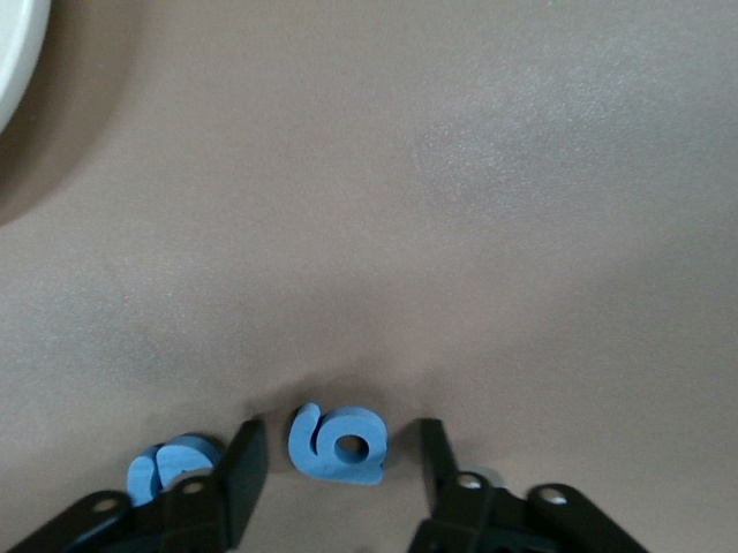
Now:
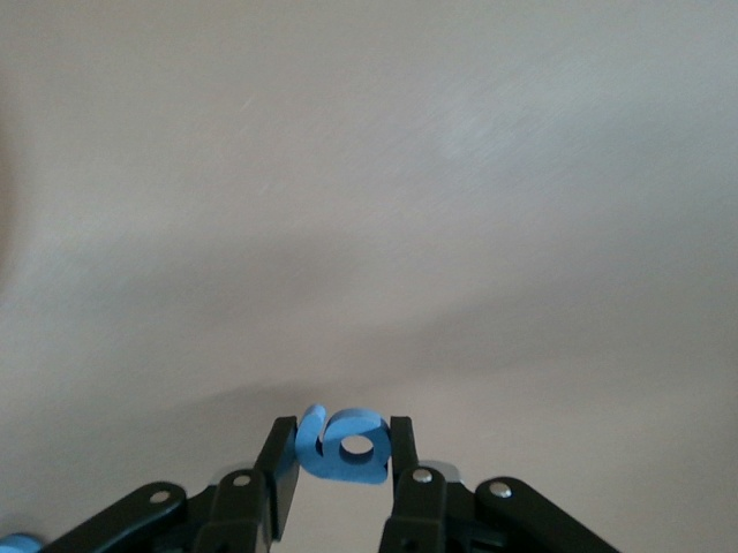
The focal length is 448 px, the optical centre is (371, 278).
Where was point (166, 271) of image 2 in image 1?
[360, 29]
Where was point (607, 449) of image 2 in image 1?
out of view
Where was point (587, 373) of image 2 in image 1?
out of view
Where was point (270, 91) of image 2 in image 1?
out of view
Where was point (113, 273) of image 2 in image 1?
[288, 41]
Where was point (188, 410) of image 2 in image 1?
[403, 235]
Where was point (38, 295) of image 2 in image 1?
[191, 84]
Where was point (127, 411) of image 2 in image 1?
[319, 244]
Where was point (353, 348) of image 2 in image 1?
[633, 118]
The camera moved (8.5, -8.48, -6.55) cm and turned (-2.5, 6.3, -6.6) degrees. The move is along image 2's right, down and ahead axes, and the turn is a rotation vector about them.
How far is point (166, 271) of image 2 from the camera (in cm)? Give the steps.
Match in image 1: (360, 29)
Lens distortion: small
Corrected for the turn = (360, 29) rotated by (2.5, -6.3, 6.6) degrees = (340, -1)
Shift in y = -1 - 271 = -272 px
Pixels from centre = -1 - 278 = -279 px
Depth = (focal length * move down - pixels from centre * move ahead) / shift = (448 * (-8.48) - (-279) * (-6.55)) / (-272) = (-3799.04 - 1827.45) / (-272) = -5626.49 / (-272) = 20.7 cm
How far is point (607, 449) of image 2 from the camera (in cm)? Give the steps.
Match in image 1: out of view, so can't triangulate
Depth by eye ~ 24.1 cm
